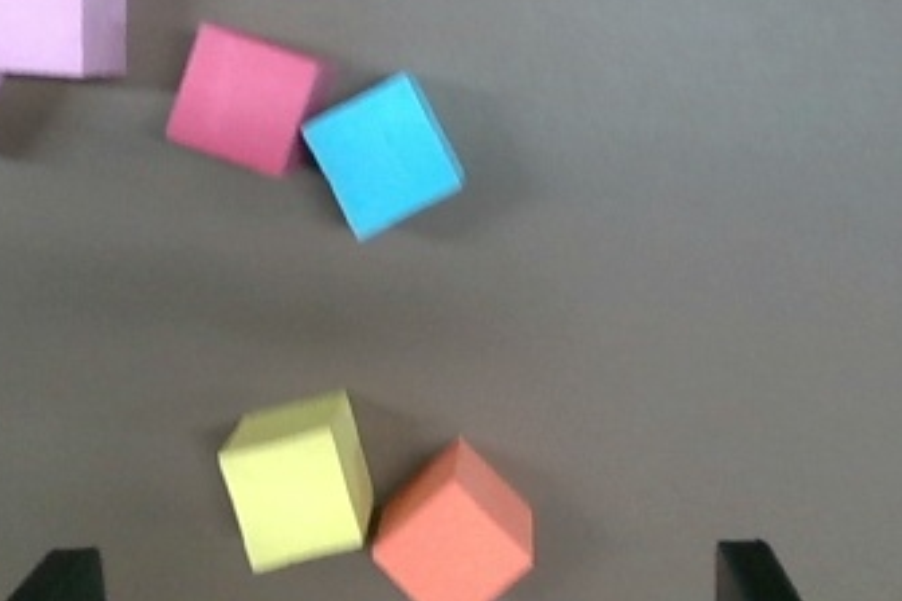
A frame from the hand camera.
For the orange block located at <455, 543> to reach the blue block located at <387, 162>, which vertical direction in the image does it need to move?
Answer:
up
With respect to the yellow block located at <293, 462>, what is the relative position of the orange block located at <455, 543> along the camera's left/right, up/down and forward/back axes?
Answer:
8.1cm right, 4.2cm down and 0.3cm forward
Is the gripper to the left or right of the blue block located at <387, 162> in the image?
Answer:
right
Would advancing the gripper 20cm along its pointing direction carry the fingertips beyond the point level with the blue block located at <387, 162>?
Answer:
no
